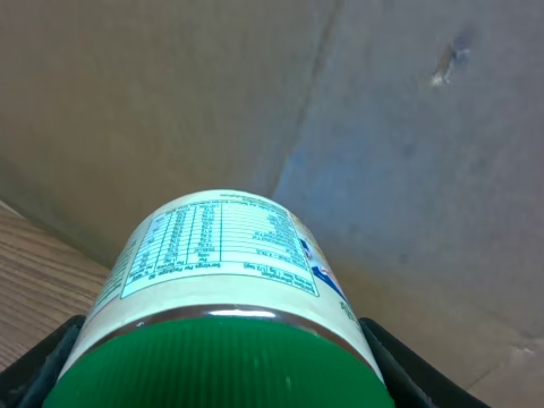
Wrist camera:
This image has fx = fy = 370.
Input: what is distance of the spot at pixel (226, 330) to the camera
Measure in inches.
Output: 2.4 inches
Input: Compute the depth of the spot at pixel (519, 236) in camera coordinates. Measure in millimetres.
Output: 166 millimetres
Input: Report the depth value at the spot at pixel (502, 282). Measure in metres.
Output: 0.181 metres
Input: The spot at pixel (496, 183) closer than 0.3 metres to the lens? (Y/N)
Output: Y
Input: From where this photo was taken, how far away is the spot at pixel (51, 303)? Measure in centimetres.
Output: 25.8 centimetres
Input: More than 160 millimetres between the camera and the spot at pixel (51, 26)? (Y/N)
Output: Y
